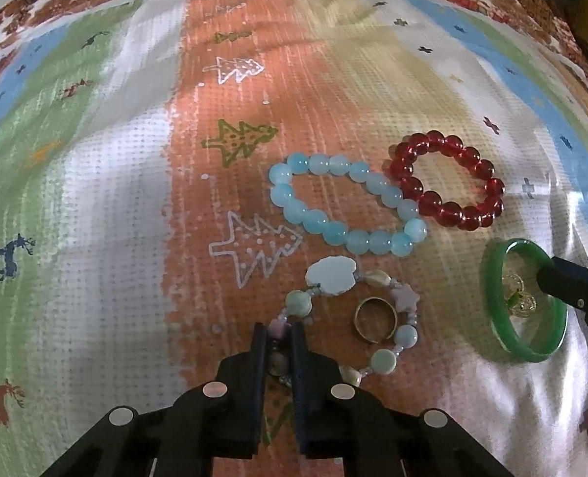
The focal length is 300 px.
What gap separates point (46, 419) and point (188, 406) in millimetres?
91

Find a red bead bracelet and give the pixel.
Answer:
[449,180]

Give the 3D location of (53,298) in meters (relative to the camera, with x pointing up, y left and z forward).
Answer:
(-0.026, 0.114, 0.107)

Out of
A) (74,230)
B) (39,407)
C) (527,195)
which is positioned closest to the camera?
(39,407)

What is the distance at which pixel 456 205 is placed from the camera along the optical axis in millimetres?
145

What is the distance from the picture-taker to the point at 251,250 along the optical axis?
13.1 centimetres

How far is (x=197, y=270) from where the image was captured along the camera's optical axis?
0.12 meters

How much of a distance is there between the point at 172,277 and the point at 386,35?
0.29 meters

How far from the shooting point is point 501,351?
0.12 m

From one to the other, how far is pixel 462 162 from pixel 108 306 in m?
0.21

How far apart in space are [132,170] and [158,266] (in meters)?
0.06

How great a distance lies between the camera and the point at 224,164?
0.15 metres

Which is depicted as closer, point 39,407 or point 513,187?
point 39,407

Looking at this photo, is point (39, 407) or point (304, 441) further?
point (39, 407)

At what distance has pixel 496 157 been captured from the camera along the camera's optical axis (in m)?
0.17

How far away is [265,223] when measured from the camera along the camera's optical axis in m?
0.14

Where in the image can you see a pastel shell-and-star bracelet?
(389,359)

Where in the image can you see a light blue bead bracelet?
[347, 205]

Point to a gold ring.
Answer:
(374, 319)

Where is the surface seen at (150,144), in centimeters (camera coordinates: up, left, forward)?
(5.5, 8.1, 15.2)

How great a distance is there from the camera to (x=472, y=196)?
155mm
